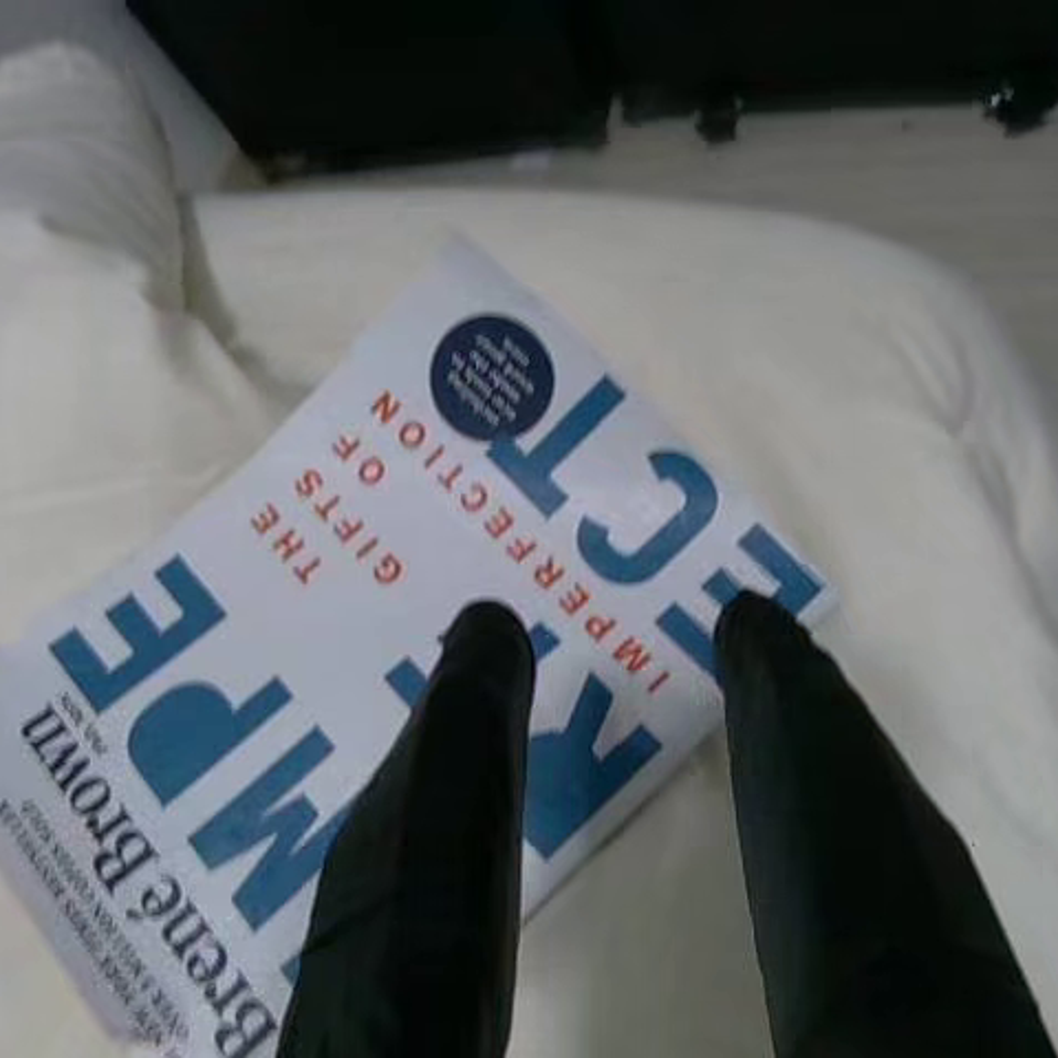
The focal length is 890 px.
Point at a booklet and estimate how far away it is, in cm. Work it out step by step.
Position in the image: (159, 759)
Opposite edges: (47, 934), (671, 434)
Span in pixels = √((671 − 47)² + (934 − 434)²) = 800 px
Physical span ≈ 19.2 cm
Distance = focal length × physical span ÷ span in pixels = 890 × 19.2 ÷ 800 = 21.4 cm
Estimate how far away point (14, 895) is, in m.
0.207
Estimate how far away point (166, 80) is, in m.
0.954
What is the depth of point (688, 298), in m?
0.303
